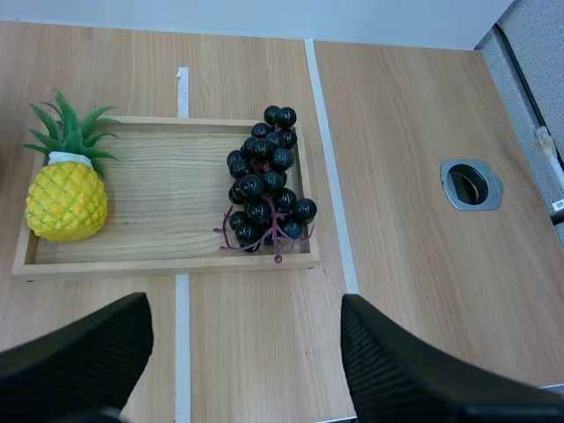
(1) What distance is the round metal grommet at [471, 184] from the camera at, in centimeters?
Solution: 42.1
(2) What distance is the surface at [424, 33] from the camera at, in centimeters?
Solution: 47.6
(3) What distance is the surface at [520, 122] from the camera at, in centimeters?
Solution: 45.9
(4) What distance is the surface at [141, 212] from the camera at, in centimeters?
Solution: 33.1
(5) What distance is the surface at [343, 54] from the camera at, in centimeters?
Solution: 46.3
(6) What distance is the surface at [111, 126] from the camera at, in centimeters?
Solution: 34.4
